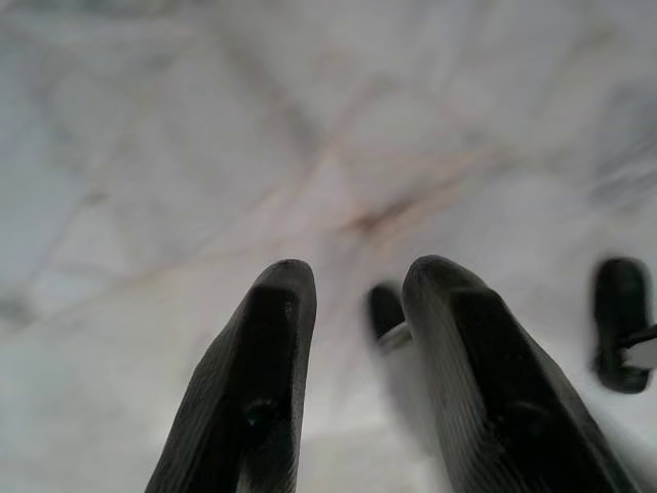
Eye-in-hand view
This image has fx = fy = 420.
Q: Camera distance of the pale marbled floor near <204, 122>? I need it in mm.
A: Roughly 756 mm.
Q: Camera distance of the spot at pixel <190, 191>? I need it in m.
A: 0.743 m from the camera.
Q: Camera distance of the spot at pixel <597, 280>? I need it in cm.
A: Roughly 62.5 cm from the viewpoint.
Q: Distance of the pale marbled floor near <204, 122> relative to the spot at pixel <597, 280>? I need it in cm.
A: Roughly 69.6 cm in a straight line.
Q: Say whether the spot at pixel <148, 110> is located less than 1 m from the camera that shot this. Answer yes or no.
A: Yes.
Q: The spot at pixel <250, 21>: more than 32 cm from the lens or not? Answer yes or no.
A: Yes.
